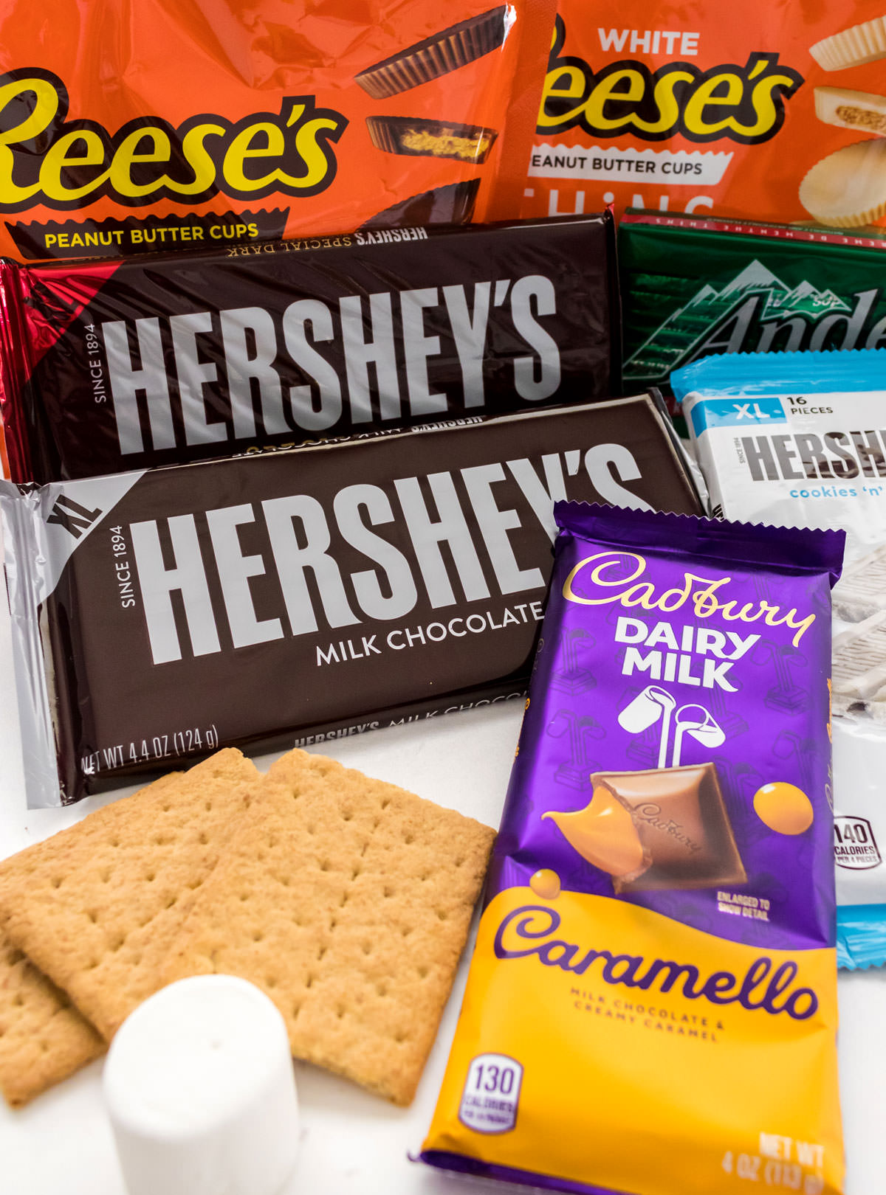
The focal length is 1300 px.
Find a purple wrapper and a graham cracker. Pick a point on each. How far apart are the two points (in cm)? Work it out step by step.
Purple wrapper: at (716, 685), depth ≈ 32.3 cm
Graham cracker: at (343, 915), depth ≈ 30.1 cm
Difference in the image plane ≈ 10.5 cm
Depth difference = 32.3 − 30.1 = 2.2 cm
Total distance = √(difference in the image plane² + depth difference²) = √(10.5² + 2.2²) = 10.7 cm
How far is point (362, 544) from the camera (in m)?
0.366
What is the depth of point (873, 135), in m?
0.408
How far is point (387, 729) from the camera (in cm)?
35.3
